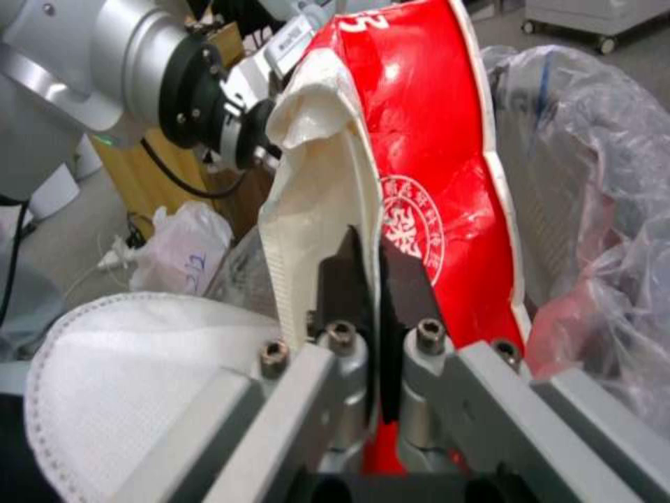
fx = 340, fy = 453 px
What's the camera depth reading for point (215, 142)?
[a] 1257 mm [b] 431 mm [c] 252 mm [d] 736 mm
c
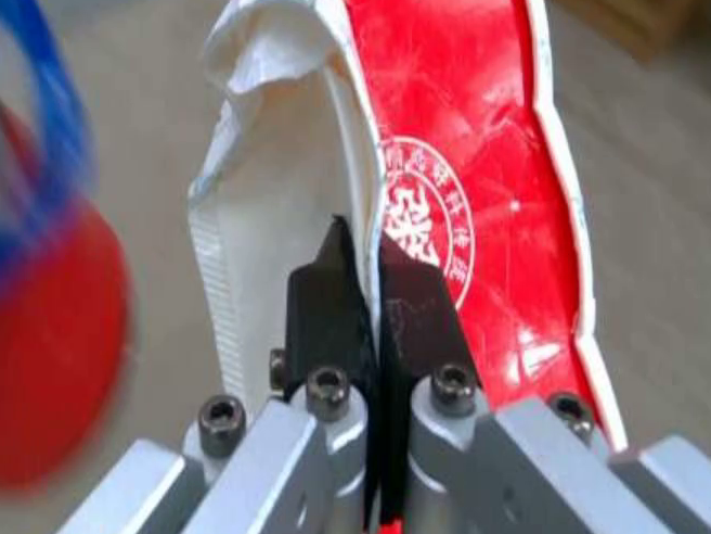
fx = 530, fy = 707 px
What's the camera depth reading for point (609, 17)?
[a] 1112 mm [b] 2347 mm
a
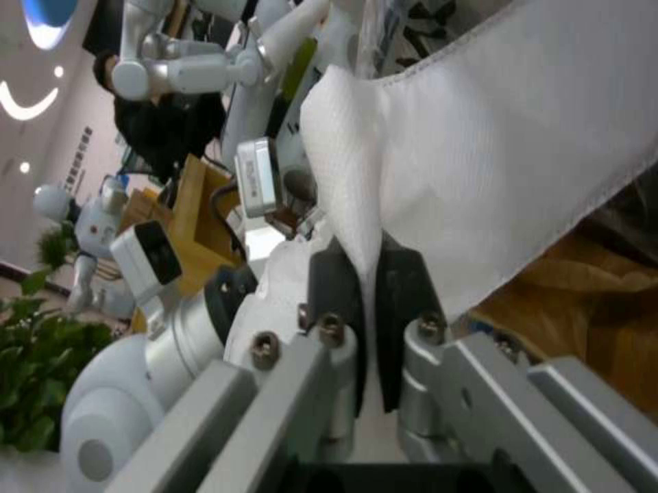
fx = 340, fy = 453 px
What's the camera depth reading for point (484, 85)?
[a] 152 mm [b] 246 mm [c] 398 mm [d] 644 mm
a
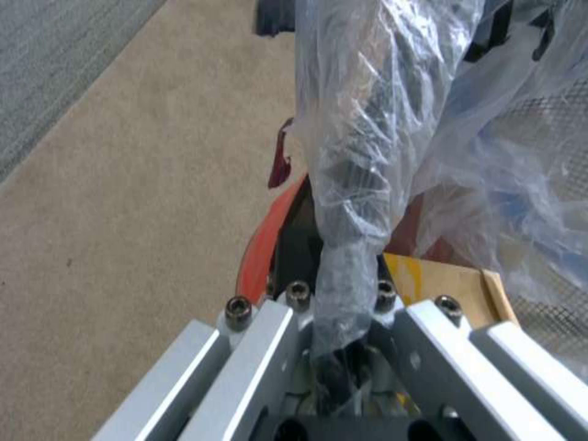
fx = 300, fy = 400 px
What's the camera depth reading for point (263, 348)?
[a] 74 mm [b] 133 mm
a
